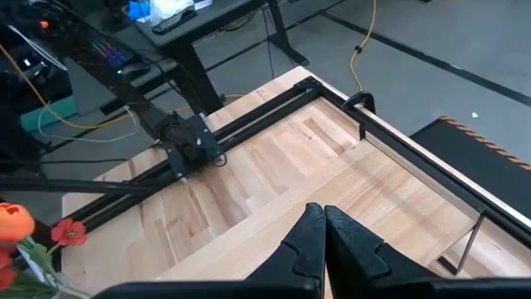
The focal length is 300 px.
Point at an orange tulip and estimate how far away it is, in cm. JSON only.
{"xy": [14, 220], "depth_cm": 31.0}
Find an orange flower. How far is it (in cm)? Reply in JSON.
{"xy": [6, 275], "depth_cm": 32.0}
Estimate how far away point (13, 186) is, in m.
0.55
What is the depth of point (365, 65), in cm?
246.4
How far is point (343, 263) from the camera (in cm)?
7.5
